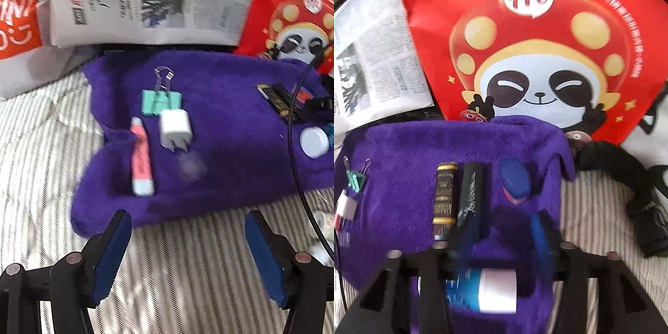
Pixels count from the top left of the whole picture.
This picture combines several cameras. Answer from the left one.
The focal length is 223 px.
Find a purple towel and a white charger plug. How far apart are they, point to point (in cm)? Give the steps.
Purple towel: at (228, 94), depth ~ 28.9 cm
White charger plug: at (175, 129), depth ~ 20.6 cm
Difference in the image plane ~ 8.9 cm
Depth difference = 28.9 - 20.6 = 8.3 cm
Distance = sqrt(difference in the image plane**2 + depth difference**2) = sqrt(8.9**2 + 8.3**2) = 12.2 cm
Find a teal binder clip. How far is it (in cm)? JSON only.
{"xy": [161, 101], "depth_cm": 23.9}
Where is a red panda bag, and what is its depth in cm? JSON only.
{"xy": [311, 0], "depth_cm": 23.8}
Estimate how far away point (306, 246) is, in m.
0.191
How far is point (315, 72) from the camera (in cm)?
31.5
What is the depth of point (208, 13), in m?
0.253
